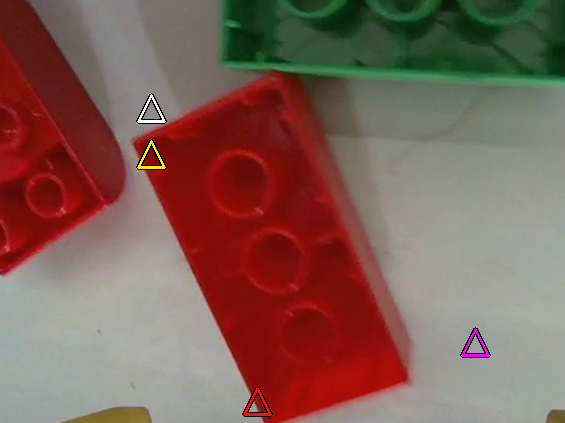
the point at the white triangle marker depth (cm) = 14
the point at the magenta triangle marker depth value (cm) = 13
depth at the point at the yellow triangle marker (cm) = 11
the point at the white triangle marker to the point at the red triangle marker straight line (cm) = 7
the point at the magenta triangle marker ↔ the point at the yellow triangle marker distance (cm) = 8
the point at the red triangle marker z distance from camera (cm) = 12
